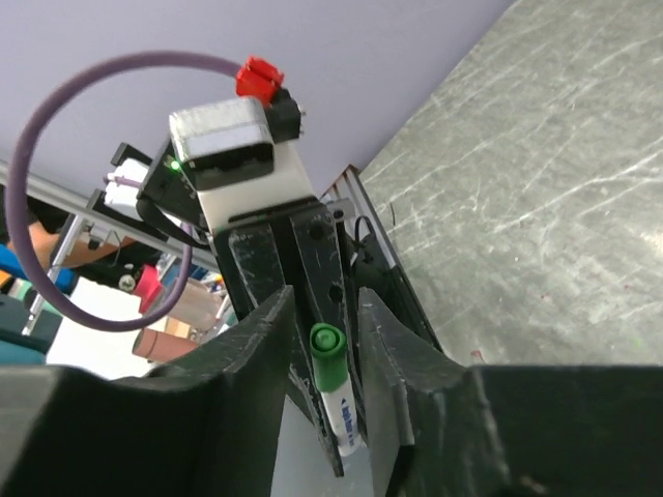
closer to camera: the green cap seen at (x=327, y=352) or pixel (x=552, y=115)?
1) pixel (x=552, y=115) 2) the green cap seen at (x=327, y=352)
2
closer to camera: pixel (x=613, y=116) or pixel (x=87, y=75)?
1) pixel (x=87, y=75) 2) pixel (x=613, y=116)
1
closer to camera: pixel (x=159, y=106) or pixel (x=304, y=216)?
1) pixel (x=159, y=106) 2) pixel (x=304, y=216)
2
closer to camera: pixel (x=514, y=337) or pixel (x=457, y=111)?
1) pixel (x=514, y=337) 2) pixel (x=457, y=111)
1
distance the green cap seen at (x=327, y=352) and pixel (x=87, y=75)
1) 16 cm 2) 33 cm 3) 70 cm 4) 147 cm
1
